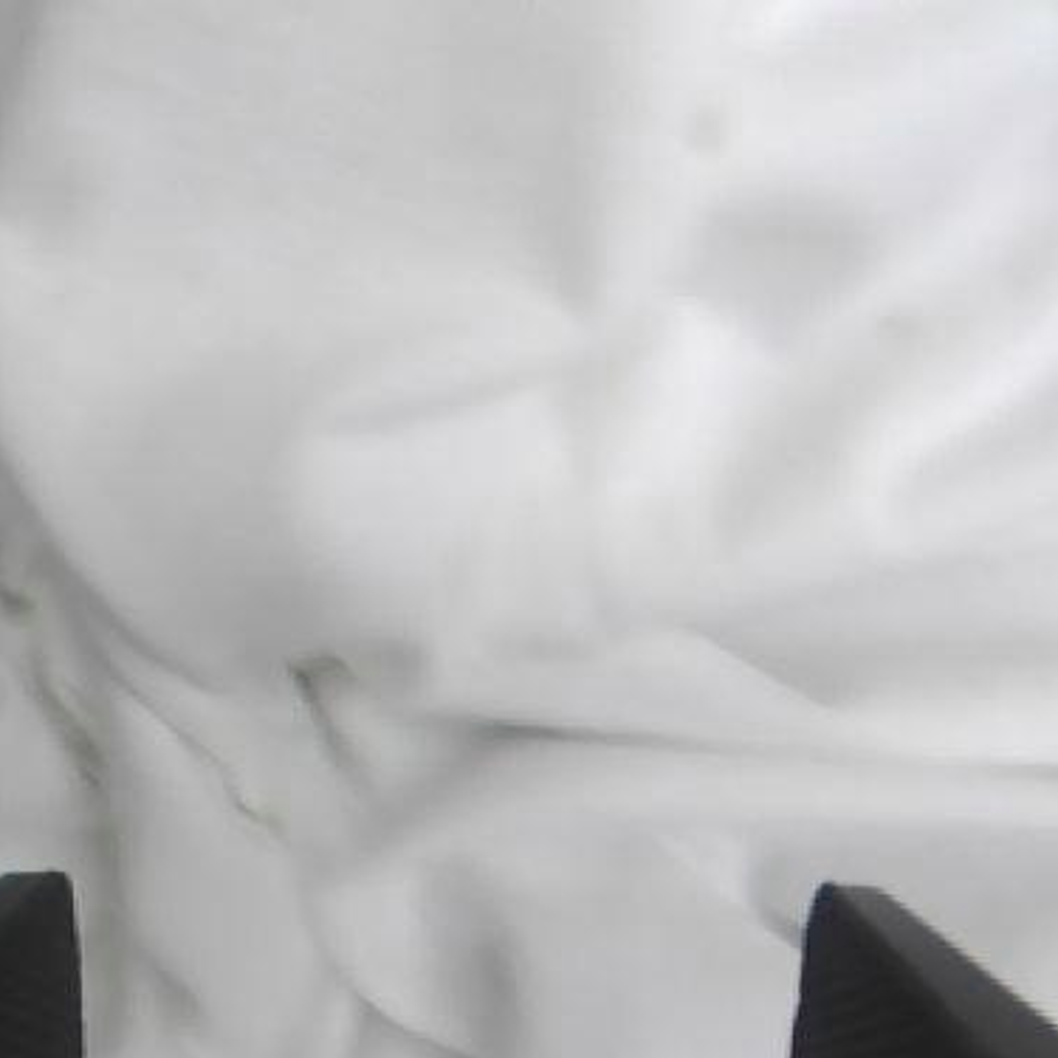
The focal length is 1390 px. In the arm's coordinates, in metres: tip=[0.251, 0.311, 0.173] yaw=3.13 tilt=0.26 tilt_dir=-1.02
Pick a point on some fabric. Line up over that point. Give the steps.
Fabric: at (486, 495)
Going straight down, the gripper lands at: (497, 788)
Gap right in the picture ≈ -0.001 m
Gap up in the picture ≈ 0.039 m
Picture right, in the arm's axes = (cos(yaw), sin(yaw)) = (cos(3.13), sin(3.13)) = (-1.000, 0.012)
Picture up, in the arm's axes = (-sin(yaw), cos(yaw)) = (-0.012, -1.000)
Move = gap right × picture right + gap up × picture up = -0.001 × (-1.000, 0.012) + 0.039 × (-0.012, -1.000) = (0.001, -0.039) m
New position = tip + move = (0.251, 0.311) + (0.001, -0.039) = (0.252, 0.272) m
Distance to move = √(0.001² + (-0.039)²) = 0.039 m
Lined up before moving (within 0.02 m)? 0.039 ≥ 0.02, so no
